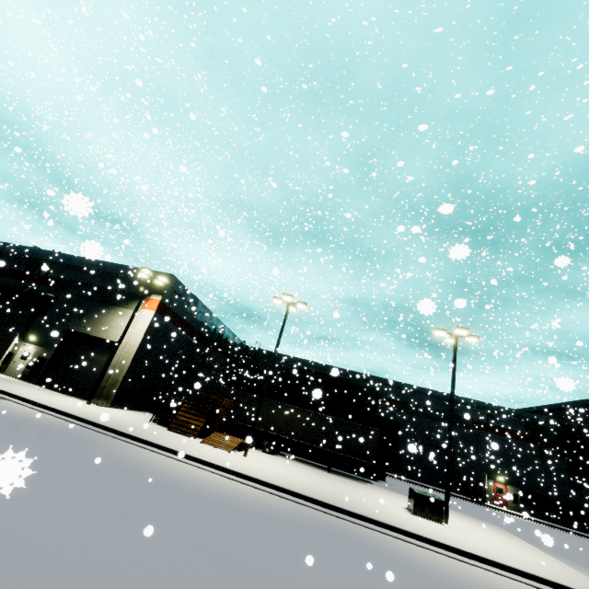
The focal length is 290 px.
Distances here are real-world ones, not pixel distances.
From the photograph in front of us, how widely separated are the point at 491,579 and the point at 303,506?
244 inches

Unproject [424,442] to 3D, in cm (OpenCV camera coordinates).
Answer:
(1604, 1820, 3628)

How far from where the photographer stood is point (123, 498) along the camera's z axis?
23.8 ft

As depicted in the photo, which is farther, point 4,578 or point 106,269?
point 106,269

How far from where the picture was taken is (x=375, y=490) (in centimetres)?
1867

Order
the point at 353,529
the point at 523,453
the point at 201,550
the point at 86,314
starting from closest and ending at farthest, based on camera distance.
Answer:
1. the point at 201,550
2. the point at 353,529
3. the point at 86,314
4. the point at 523,453

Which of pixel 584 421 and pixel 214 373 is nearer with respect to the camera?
pixel 214 373

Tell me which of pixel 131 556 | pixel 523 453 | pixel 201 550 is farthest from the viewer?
pixel 523 453

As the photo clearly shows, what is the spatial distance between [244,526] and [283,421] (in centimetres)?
1819

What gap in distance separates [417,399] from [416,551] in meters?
31.6

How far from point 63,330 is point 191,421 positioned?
47.5ft

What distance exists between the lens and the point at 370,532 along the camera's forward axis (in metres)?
10.3

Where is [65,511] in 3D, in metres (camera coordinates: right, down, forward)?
(-4.54, 4.30, 5.84)

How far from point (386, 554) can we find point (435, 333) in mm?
12694

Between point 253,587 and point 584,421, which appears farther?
point 584,421

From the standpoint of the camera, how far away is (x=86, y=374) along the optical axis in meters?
22.6

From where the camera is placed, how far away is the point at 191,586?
467 centimetres

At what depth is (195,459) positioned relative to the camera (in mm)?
12844

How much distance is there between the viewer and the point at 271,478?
13164mm

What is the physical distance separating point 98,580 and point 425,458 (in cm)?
4007

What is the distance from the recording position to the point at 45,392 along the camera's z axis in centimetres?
1923

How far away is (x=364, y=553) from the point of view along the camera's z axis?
8.22 meters

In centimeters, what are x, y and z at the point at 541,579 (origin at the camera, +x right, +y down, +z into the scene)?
(829, 955, 988)
